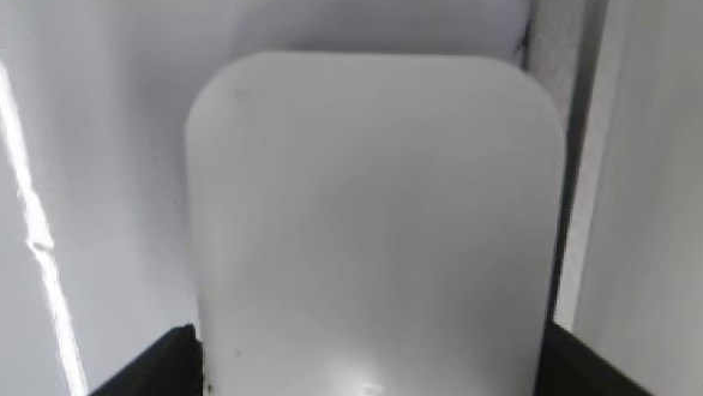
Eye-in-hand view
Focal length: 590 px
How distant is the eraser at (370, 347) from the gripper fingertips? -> 0.7 inches
